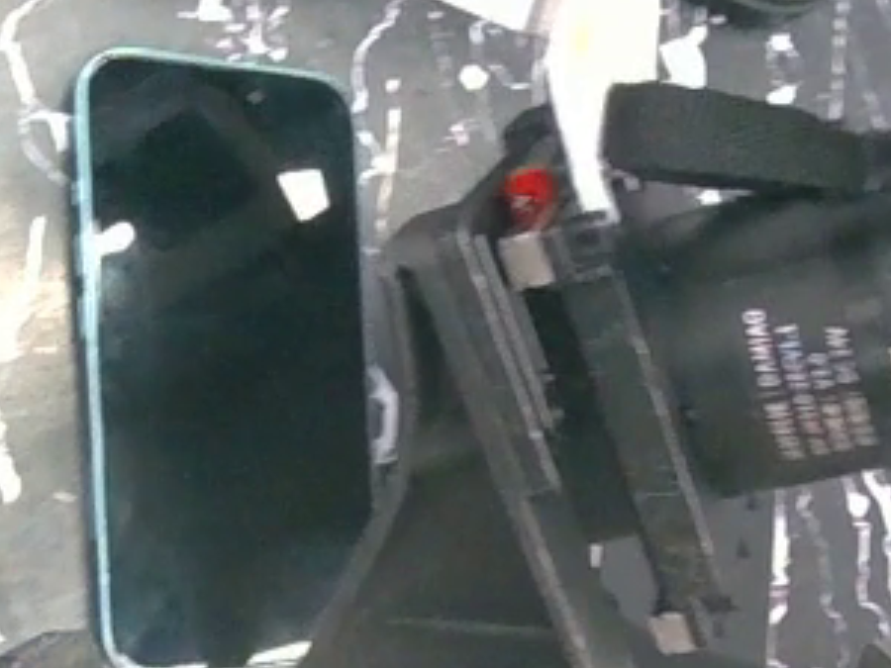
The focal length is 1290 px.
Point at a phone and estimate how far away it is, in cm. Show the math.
Position in the image: (215, 161)
Edges: (212, 63), (249, 665)
Size in pixels = sqrt((249 - 212)^2 + (665 - 63)^2) = 603 px
Physical size: about 14.8 cm
Distance from the camera = focal length * physical size / size in pixels = 1290 * 14.8 / 603 = 31.7 cm
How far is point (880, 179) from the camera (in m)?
0.222
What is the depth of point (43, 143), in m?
0.296
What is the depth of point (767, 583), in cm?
40.3
